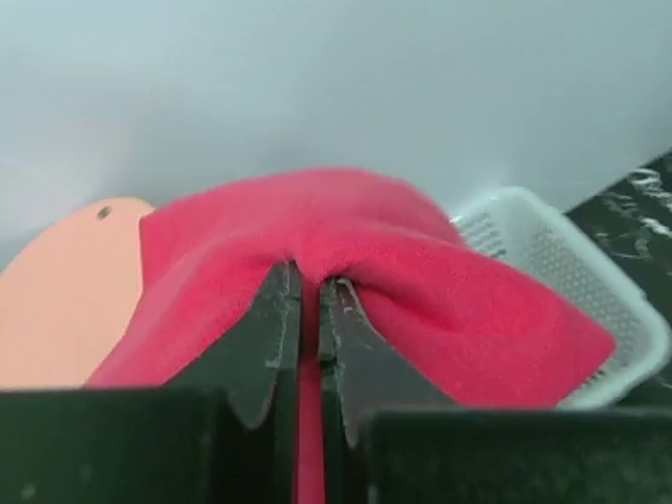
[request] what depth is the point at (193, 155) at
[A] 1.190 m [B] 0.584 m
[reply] B
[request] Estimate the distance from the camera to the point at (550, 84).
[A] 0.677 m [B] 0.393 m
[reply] A
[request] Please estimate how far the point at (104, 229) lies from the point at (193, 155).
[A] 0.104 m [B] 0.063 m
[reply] A
